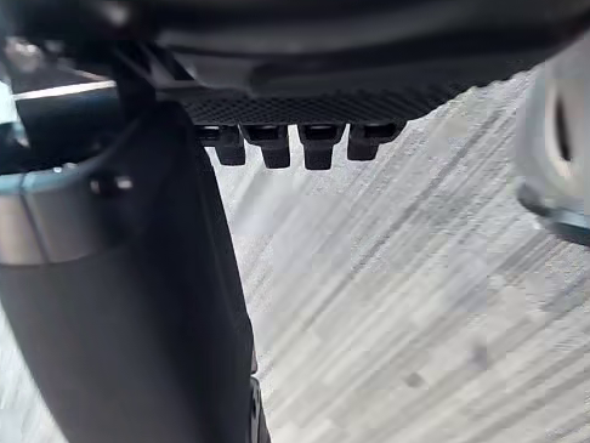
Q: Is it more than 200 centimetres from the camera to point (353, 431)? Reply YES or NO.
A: NO
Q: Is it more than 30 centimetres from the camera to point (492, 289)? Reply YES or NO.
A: YES
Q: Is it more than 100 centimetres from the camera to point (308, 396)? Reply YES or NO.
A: NO
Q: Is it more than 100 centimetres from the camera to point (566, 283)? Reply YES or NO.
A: NO
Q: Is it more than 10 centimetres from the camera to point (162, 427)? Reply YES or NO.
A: NO
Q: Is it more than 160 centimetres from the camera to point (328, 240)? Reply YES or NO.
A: NO
